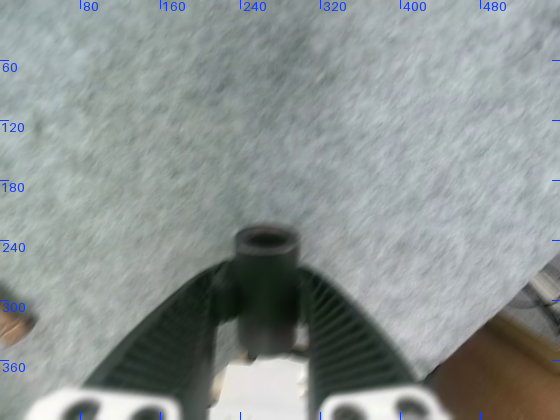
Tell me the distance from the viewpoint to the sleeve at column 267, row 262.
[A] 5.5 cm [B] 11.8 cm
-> B
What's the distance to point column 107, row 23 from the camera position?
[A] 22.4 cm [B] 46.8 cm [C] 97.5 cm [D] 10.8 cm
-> A
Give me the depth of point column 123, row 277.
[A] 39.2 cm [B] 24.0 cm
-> B
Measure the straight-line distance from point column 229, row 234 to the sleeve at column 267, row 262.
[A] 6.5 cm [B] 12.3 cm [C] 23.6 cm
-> B
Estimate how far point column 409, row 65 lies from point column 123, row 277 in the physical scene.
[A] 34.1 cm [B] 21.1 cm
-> B
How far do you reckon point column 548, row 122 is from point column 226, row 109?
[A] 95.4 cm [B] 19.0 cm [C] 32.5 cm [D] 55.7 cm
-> B
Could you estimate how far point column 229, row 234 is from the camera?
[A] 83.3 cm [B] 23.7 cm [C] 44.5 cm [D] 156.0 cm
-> B
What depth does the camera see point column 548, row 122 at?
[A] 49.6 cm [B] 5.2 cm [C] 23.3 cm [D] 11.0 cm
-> C
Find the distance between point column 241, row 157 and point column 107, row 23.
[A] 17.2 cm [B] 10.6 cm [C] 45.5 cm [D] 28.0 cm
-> B
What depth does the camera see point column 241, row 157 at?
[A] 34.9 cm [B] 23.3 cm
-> B
